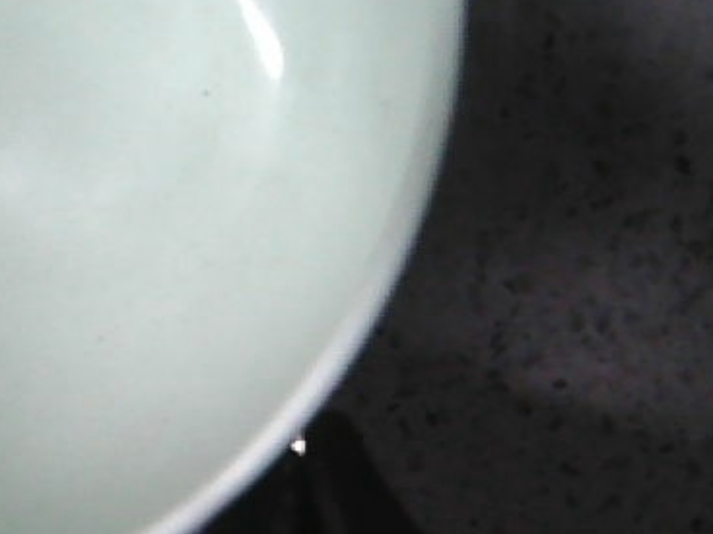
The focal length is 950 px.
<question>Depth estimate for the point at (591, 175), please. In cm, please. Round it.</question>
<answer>14 cm</answer>
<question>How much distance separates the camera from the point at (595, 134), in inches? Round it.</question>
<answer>6 in</answer>
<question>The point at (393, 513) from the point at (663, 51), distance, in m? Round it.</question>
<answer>0.09 m</answer>
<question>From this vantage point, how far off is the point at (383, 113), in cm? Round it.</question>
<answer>11 cm</answer>
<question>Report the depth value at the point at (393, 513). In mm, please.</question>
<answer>91 mm</answer>
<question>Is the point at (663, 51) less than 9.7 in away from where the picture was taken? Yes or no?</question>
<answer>yes</answer>
